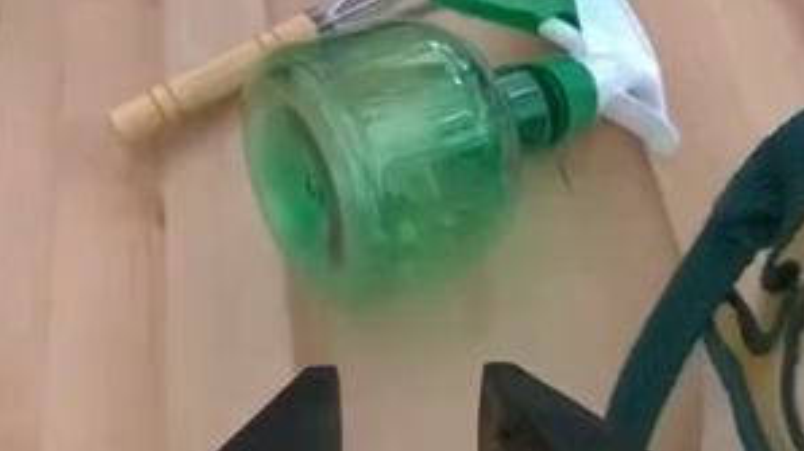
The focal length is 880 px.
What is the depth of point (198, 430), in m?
0.303
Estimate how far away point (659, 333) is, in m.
0.188
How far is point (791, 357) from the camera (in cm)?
15.9
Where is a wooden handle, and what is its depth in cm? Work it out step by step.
Position in the image: (214, 79)
Endpoints: (117, 130), (316, 27)
Span in the image = √((316 - 117)² + (130 - 27)²) = 224 px
Real span ≈ 9.2 cm
Distance from the camera = focal length · real span / span in the image = 880 · 9.2 / 224 = 36.1 cm
